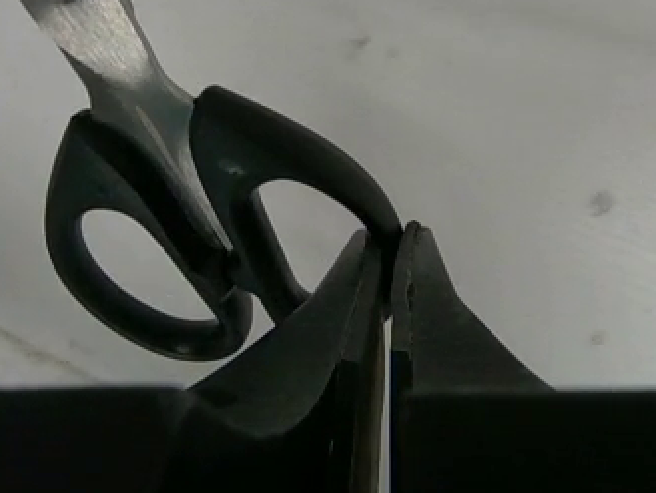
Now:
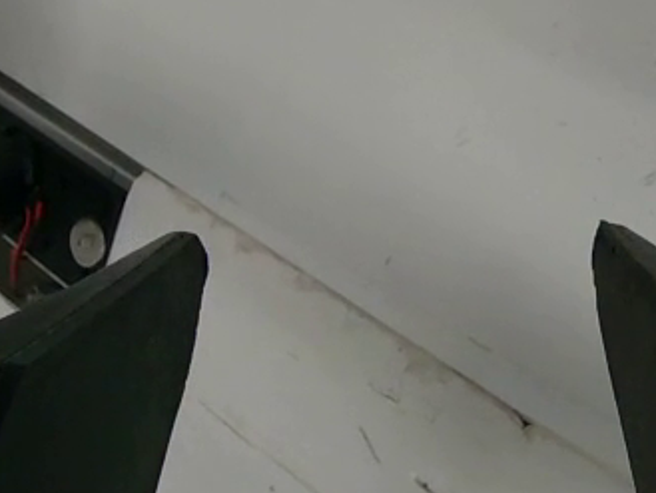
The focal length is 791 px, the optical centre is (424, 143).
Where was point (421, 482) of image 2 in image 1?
out of view
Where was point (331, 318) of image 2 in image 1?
hidden
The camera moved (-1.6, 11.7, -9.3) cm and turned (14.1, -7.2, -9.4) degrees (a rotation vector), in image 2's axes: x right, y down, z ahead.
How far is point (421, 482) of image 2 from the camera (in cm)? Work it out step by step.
In image 1: out of view, so can't triangulate
Depth by eye ≈ 35.8 cm
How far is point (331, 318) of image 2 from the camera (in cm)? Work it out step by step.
In image 1: hidden, so can't triangulate
Depth by eye ≈ 38.4 cm
